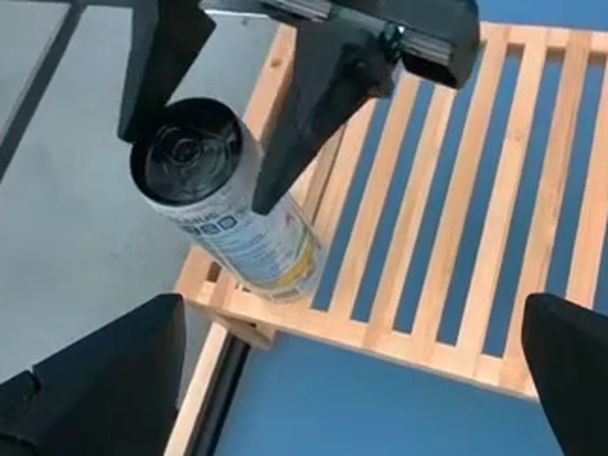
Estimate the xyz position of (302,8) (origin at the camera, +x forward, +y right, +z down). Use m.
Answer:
(0.256, -0.001, -0.093)

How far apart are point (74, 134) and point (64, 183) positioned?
15.4cm

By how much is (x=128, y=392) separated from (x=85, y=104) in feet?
5.839

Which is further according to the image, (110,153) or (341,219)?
(110,153)

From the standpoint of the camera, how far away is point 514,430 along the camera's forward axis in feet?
1.554

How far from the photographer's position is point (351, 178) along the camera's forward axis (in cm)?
44.9

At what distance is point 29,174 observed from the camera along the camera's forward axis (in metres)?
1.662

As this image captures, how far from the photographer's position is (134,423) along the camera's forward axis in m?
0.082

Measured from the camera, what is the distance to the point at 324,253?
1.367 ft

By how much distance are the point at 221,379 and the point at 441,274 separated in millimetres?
238

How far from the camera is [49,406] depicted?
6.5 cm

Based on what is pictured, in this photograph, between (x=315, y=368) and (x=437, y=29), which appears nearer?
(x=437, y=29)

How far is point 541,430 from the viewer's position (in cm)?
47.0

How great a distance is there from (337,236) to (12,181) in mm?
1472

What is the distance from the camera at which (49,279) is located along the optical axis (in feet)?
4.923

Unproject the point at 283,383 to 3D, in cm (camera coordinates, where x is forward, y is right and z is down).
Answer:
(53.2, -1.8, 13.5)

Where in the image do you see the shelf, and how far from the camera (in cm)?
(593, 193), 38.0 cm

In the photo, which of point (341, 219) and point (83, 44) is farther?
point (83, 44)

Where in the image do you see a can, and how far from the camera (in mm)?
[226,210], 287 mm
